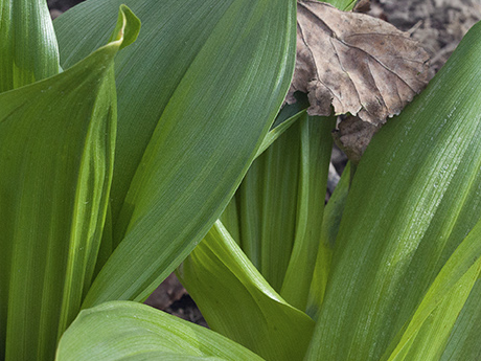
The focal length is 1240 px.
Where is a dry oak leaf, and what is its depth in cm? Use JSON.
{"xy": [354, 65], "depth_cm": 42.0}
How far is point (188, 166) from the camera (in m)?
0.357
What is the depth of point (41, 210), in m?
0.358
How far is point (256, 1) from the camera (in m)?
0.362
